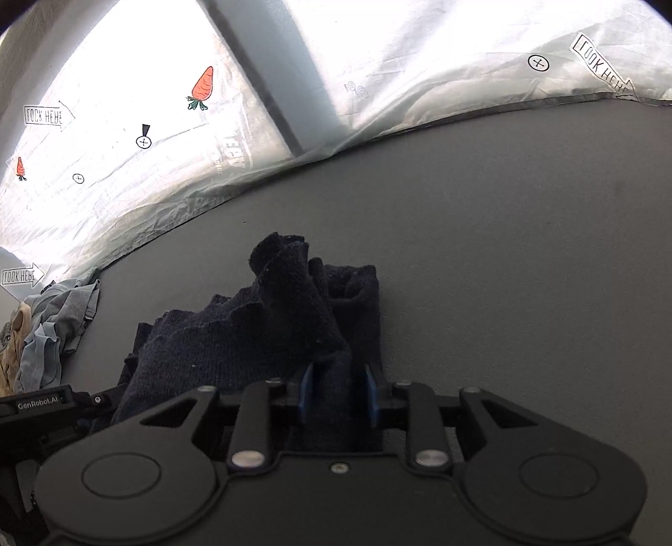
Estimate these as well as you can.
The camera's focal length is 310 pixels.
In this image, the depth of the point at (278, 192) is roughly 15 inches.
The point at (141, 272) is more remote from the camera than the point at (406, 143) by 3 inches.
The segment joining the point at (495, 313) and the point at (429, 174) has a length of 7 inches.
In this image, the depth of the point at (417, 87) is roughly 13 inches.
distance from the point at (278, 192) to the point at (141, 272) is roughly 10 inches
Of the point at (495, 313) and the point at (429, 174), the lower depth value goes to the point at (495, 313).
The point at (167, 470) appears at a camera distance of 2 inches.
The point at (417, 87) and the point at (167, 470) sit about 16 inches from each other.
